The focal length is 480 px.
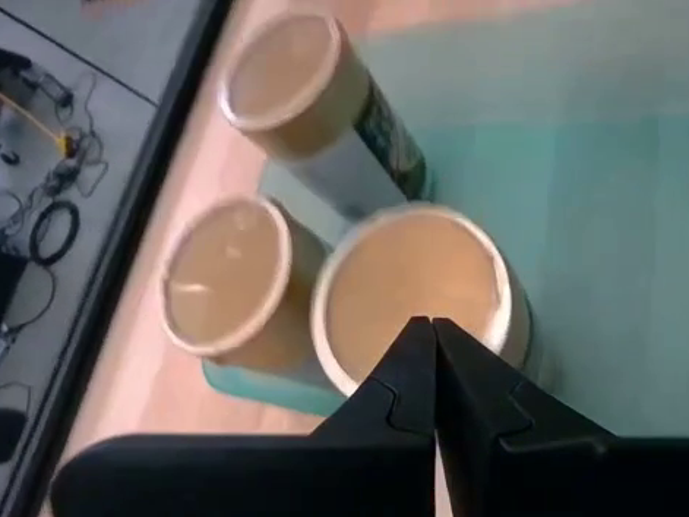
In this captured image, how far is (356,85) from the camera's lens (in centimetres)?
18.8

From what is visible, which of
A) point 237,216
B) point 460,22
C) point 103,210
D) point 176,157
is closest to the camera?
point 237,216

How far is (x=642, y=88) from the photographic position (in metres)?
0.23

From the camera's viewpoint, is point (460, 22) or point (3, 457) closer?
point (460, 22)

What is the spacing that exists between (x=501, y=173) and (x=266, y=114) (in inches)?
5.20

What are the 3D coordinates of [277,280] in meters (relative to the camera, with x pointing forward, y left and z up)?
(0.150, 0.021, -0.007)

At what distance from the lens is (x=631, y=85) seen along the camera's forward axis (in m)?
0.23

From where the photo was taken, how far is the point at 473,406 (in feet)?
0.23

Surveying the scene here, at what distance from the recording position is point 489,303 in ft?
0.38

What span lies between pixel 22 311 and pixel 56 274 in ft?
0.68

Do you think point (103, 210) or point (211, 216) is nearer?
point (211, 216)

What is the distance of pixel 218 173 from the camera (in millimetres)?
365

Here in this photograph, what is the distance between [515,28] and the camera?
0.28 meters

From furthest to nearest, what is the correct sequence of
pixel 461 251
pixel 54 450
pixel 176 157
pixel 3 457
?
pixel 3 457
pixel 176 157
pixel 54 450
pixel 461 251

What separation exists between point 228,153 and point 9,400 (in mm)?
1948

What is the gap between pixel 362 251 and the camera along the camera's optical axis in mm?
139

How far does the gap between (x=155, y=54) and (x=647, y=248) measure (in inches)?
94.53

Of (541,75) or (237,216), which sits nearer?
(237,216)

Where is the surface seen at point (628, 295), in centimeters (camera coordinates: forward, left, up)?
(19.8, -12.5, -1.6)

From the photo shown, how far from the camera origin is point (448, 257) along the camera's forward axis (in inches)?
5.01

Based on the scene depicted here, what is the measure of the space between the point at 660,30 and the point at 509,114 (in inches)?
3.37

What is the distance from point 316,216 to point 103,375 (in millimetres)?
193

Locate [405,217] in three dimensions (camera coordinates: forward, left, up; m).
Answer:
(0.135, -0.018, 0.012)
